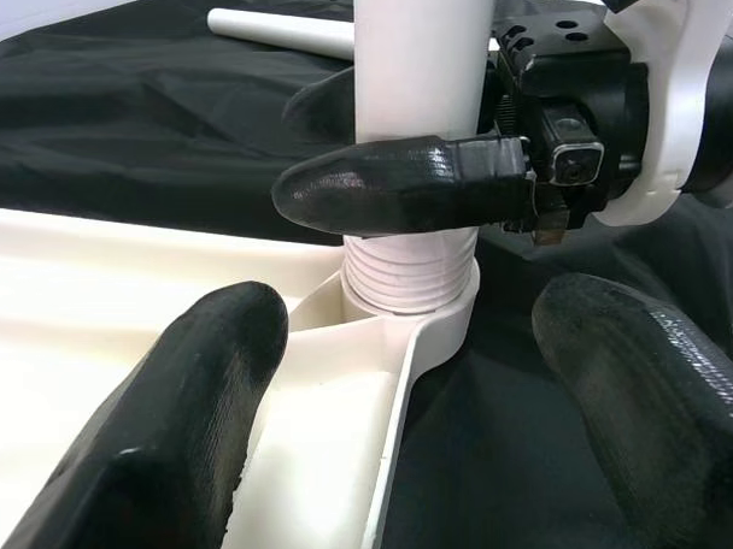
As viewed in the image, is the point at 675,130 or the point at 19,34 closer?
the point at 675,130

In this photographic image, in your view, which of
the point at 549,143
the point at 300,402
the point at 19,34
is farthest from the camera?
the point at 19,34

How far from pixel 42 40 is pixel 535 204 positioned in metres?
0.510

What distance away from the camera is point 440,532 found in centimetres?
15.4

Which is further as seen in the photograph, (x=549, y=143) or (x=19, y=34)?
(x=19, y=34)

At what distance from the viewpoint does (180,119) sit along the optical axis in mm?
349

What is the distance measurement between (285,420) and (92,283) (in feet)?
0.373

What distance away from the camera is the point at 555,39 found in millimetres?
134

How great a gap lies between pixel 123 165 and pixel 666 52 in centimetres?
29.2

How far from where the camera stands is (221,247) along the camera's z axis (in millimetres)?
223

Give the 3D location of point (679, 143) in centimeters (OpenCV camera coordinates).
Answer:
(8.1, -3.4, 12.5)

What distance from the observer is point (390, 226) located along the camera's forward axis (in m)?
0.129

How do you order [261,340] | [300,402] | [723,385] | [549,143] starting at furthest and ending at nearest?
[300,402]
[549,143]
[261,340]
[723,385]

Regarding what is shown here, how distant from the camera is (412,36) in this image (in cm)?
12.5

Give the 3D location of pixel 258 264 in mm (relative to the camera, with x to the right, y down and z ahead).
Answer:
(-49, -4, 223)

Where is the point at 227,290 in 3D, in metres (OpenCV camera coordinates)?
(-0.026, 0.003, 0.092)

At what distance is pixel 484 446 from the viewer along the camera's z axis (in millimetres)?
176

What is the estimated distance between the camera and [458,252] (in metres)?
0.172

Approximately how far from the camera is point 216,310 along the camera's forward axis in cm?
8.2

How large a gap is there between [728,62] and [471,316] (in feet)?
0.428

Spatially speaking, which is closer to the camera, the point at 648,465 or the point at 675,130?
the point at 648,465

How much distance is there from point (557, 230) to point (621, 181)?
22 mm

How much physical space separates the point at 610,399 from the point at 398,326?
112 mm
